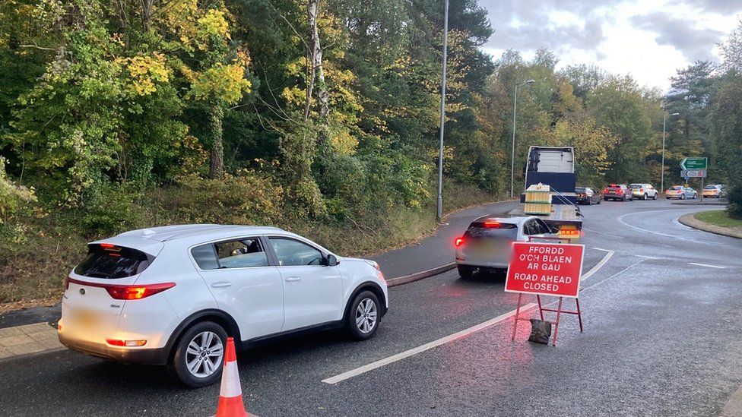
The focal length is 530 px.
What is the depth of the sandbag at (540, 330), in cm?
688.3
